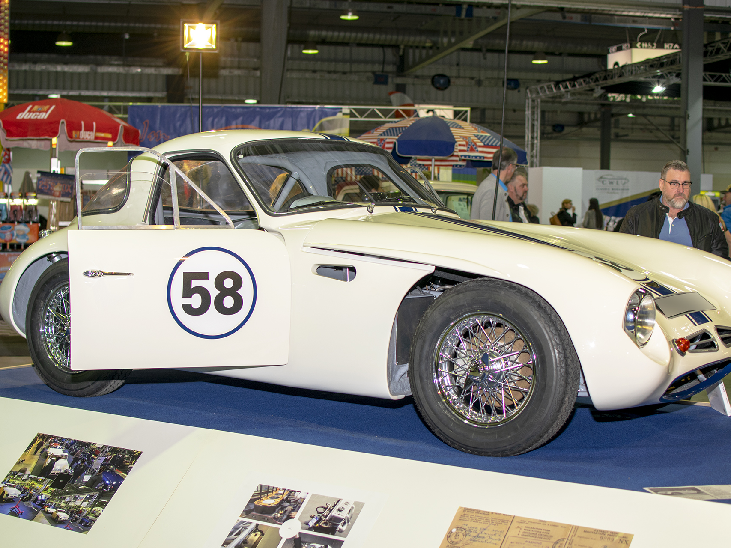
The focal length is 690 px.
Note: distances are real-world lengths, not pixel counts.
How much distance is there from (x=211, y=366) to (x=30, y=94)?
84.4 feet

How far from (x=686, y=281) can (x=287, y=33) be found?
904 centimetres

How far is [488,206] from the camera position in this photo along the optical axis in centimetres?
532

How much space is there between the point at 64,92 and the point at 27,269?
21.8 metres

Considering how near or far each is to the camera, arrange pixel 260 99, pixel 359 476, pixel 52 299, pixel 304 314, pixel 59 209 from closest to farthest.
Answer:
1. pixel 359 476
2. pixel 304 314
3. pixel 52 299
4. pixel 59 209
5. pixel 260 99

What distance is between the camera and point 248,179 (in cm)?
338

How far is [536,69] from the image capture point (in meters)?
24.8

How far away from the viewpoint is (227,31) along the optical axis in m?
20.3

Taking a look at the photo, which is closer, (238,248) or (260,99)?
(238,248)

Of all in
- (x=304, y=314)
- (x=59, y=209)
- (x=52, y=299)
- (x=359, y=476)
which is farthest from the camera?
(x=59, y=209)

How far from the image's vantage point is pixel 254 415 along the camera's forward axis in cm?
327

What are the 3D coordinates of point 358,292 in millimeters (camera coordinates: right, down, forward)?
(-30, 76, 2830)

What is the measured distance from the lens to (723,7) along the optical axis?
14.1m

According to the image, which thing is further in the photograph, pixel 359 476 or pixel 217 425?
pixel 217 425

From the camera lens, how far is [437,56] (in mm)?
20728

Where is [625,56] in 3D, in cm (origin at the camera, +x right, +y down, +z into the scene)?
(652, -545, 1738)

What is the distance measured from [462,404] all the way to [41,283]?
245cm

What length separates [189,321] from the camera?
9.98 ft

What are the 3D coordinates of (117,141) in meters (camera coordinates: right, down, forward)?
(-3.29, -1.77, 9.13)

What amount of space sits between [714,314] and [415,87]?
24.4 m

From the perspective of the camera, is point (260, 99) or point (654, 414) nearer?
point (654, 414)

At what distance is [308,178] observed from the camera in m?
3.50

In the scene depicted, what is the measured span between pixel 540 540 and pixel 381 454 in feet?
2.38
